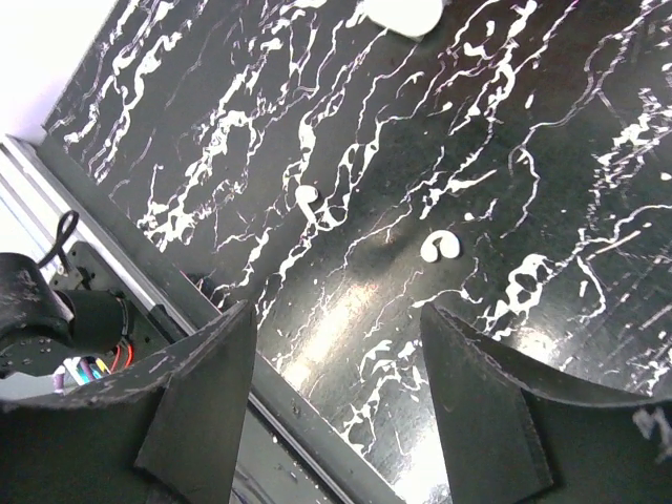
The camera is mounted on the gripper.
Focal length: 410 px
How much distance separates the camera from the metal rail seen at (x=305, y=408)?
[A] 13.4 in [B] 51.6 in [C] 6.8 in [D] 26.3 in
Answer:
A
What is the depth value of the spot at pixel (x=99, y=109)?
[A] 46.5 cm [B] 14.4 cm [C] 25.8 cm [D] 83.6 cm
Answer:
A
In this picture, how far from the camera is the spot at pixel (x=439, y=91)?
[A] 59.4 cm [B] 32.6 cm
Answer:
B
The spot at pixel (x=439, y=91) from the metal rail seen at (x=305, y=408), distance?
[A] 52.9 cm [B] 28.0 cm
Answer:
B
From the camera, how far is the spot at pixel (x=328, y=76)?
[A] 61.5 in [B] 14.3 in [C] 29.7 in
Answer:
B
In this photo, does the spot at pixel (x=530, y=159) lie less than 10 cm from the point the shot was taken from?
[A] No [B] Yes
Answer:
A
